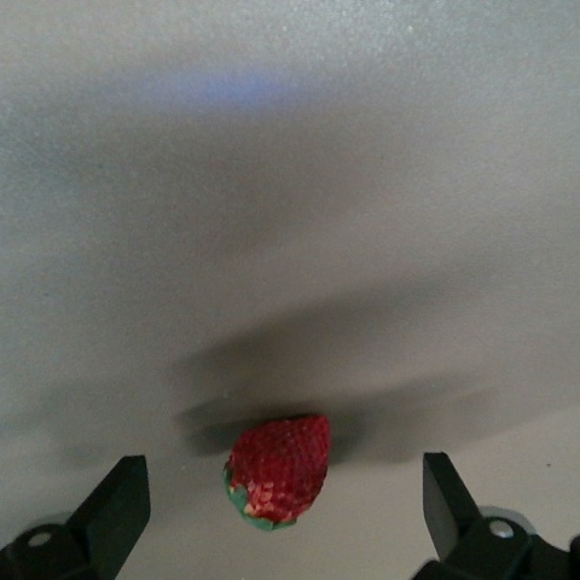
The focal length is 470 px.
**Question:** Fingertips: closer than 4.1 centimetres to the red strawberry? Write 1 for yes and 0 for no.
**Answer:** 1

